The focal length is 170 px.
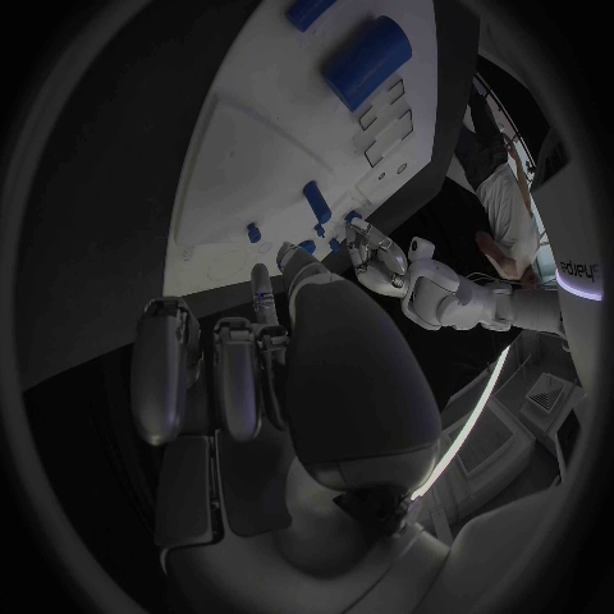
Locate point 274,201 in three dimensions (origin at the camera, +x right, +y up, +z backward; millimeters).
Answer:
(-30, 88, -165)

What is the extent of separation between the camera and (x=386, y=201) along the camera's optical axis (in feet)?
1.192

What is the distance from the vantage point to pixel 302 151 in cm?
13.1

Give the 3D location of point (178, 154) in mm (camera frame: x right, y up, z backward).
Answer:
(-91, 89, -86)

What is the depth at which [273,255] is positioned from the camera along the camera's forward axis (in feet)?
0.977

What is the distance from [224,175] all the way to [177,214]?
0.178 ft

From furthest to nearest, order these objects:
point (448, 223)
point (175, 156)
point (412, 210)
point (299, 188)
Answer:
point (448, 223) → point (412, 210) → point (299, 188) → point (175, 156)

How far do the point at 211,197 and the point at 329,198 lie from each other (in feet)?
0.582

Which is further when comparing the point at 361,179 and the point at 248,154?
the point at 361,179

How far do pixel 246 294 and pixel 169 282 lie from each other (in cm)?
20.8

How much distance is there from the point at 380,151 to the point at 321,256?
11.86 inches

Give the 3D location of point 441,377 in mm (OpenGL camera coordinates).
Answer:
(970, -400, -930)

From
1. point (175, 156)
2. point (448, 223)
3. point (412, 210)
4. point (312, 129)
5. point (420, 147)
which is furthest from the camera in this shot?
point (448, 223)

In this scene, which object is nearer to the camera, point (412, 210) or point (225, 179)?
point (225, 179)

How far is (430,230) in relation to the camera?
1.005m

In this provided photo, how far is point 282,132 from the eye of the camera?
0.365ft

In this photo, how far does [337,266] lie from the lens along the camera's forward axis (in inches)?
27.03

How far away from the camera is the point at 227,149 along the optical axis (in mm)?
92

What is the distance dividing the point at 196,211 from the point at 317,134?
0.407 ft

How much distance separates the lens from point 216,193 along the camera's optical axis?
11.7 cm

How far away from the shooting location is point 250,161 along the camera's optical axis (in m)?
0.112

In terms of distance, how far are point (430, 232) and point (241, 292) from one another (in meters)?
1.310

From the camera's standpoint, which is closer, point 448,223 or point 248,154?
point 248,154
